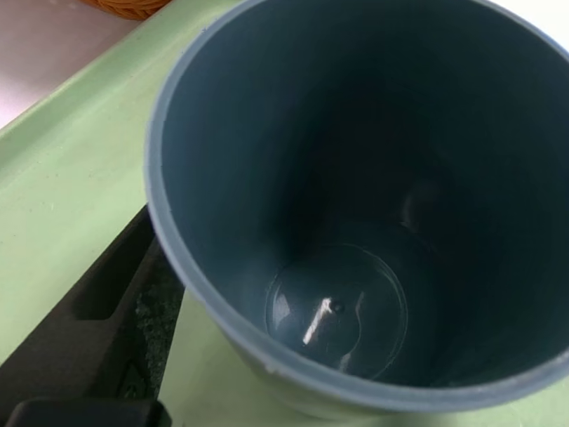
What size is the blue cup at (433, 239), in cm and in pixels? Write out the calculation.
Physical size ≈ 7.1 cm
Edge pixels: (242, 2), (551, 384)
Size in the image = √((551 - 242)² + (384 - 2)²) = 491 px
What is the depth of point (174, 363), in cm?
14.4
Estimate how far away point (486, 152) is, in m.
0.10
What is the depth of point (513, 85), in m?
0.09
